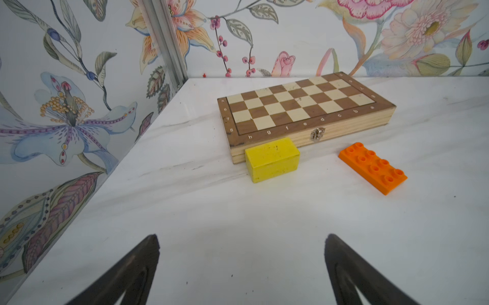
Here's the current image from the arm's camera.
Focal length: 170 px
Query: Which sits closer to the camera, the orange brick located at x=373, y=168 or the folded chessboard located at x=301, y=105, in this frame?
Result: The orange brick.
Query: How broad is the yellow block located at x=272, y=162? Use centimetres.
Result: About 4.0cm.
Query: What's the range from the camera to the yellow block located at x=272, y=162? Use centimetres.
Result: About 19.5cm.
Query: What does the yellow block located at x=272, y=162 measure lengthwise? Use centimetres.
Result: About 6.3cm.
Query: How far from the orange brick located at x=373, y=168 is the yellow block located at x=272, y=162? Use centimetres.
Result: About 11.7cm.
